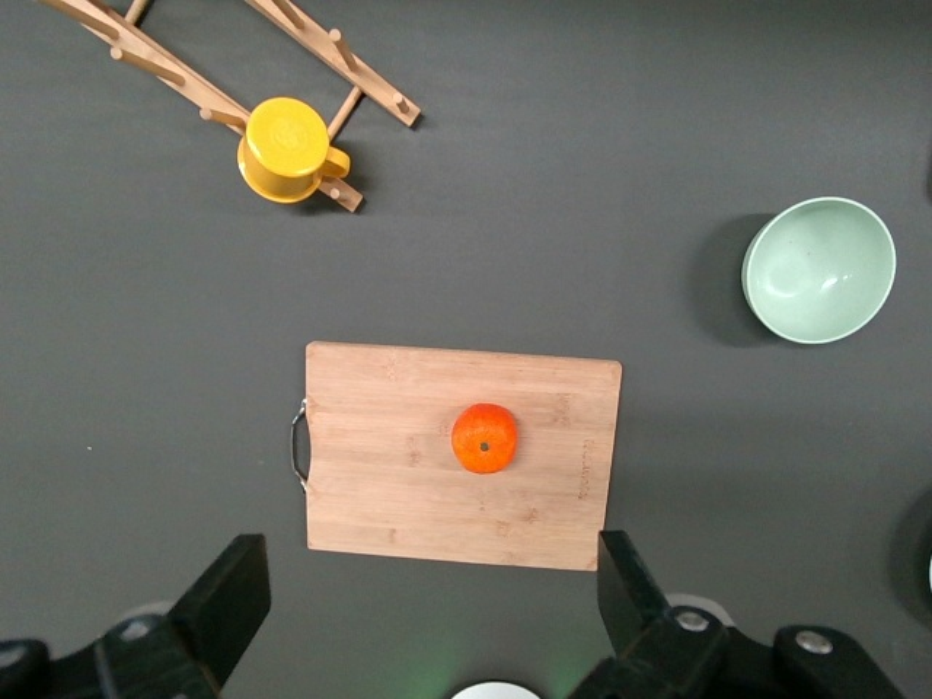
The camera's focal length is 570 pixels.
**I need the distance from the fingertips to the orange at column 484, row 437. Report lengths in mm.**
375

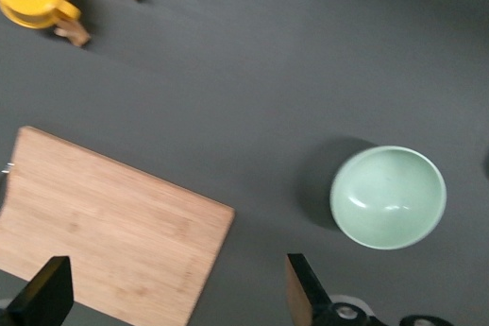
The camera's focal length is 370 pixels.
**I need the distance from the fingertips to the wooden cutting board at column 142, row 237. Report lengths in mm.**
390

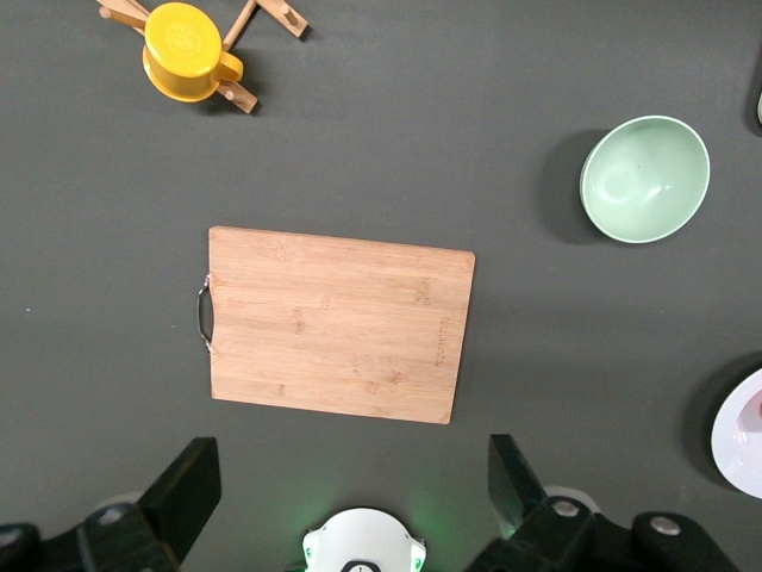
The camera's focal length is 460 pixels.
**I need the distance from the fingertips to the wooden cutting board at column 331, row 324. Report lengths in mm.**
435

